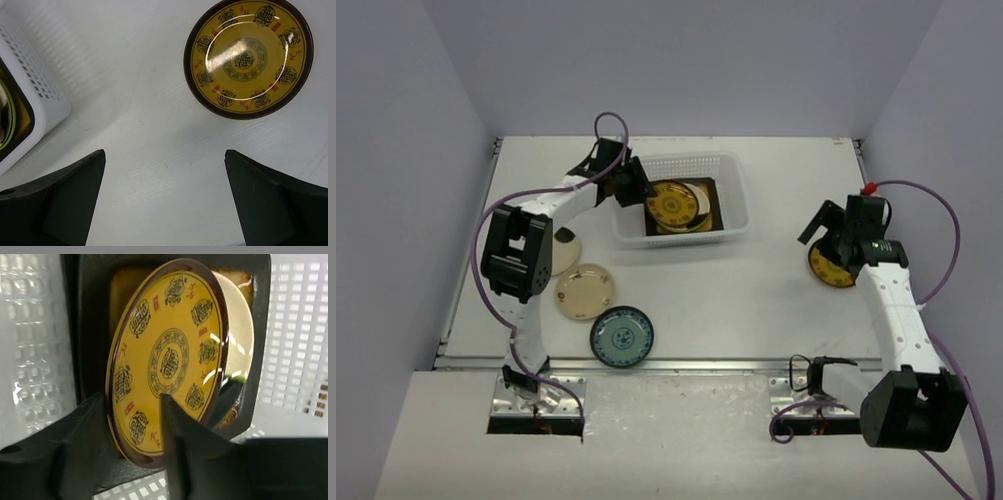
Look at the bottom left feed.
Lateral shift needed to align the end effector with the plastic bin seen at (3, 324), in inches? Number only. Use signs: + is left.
3.3
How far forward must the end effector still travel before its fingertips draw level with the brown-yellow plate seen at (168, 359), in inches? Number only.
2.1
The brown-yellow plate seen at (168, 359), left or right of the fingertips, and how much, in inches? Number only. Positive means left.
-1.0
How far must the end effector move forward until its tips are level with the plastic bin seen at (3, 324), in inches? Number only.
2.0
